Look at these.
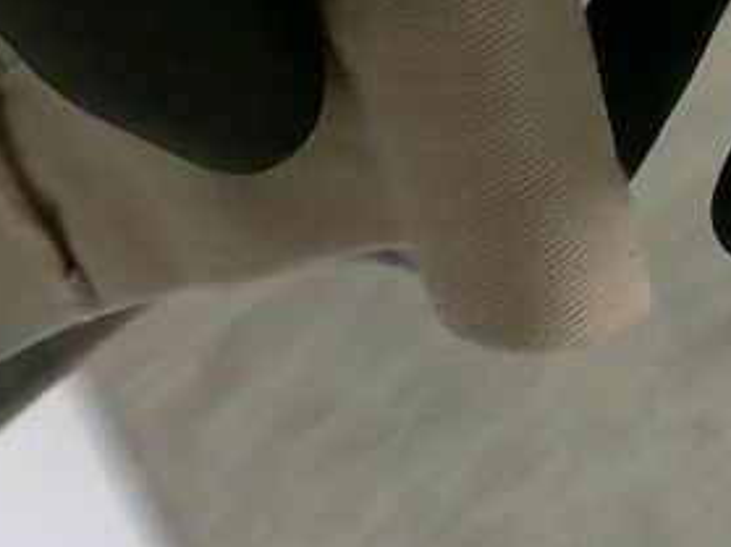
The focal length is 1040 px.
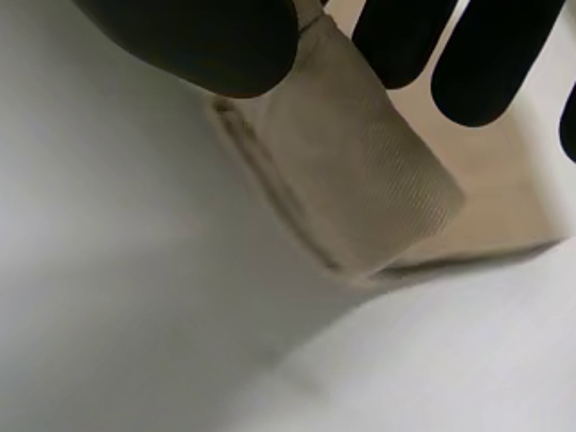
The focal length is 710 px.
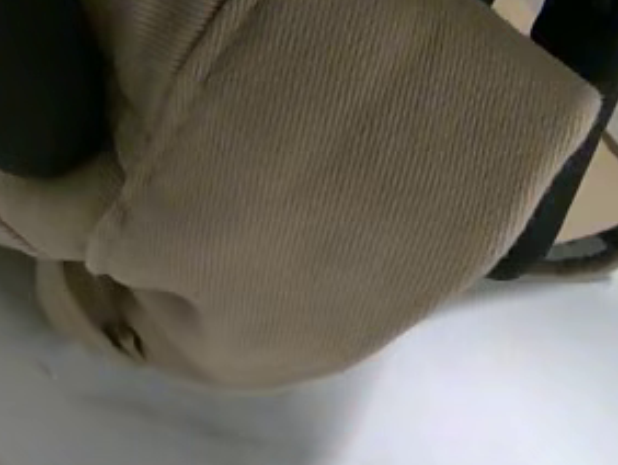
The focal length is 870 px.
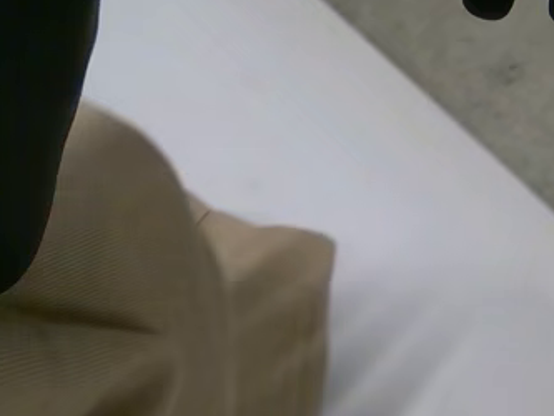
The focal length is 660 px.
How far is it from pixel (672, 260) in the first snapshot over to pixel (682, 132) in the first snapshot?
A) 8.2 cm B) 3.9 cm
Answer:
A
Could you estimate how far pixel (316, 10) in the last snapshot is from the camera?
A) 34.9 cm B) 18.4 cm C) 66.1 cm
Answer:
C
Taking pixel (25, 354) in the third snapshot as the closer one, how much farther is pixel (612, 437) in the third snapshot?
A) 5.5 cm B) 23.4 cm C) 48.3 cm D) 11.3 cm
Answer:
D
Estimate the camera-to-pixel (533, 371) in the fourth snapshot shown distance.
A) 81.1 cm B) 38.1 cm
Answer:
B
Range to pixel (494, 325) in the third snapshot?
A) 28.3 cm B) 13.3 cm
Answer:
A
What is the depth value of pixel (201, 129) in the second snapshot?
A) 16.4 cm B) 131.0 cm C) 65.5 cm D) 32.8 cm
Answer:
D
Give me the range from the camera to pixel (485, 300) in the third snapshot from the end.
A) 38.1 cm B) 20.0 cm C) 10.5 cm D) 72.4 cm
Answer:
A
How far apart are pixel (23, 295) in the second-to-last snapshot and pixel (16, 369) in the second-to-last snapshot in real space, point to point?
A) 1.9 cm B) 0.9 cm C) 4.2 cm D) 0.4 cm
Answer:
A
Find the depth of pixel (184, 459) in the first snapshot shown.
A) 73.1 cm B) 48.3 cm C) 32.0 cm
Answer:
A
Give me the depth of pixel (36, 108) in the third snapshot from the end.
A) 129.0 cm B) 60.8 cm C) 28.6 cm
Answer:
C
